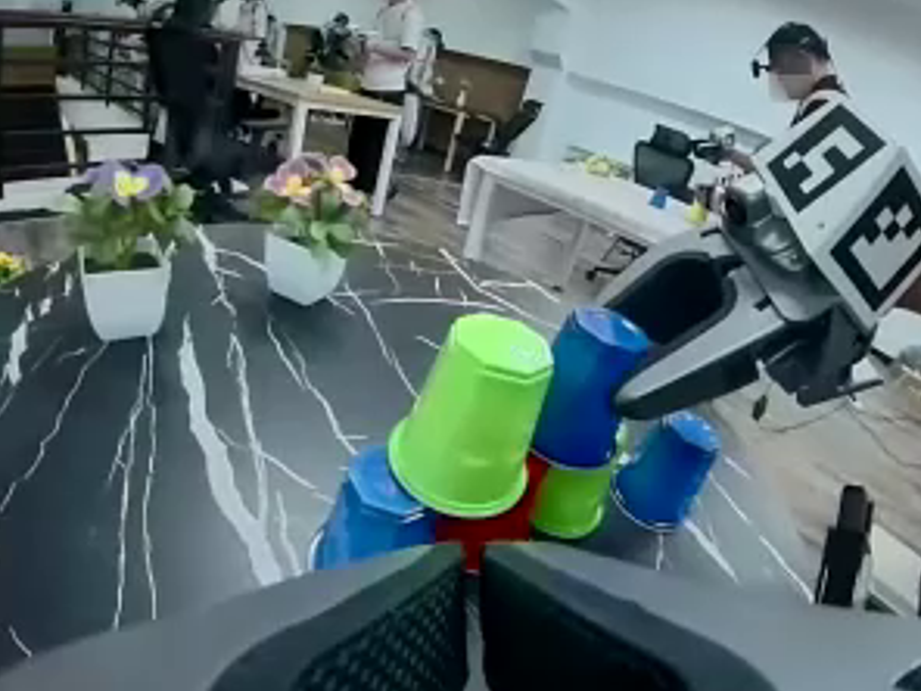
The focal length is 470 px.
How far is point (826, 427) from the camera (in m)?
2.268
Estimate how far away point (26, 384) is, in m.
0.275
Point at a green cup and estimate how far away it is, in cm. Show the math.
Pixel: (465, 440)
Opposite edges: (418, 402), (533, 429)
Size in pixels = sqrt((533 - 418)**2 + (429 - 402)**2) = 118 px
True size ~ 5.3 cm
Distance from the camera = focal length * true size / size in pixels = 470 * 5.3 / 118 = 21.1 cm
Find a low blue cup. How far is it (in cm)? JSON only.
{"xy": [374, 518], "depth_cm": 20.6}
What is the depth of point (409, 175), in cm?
435.6
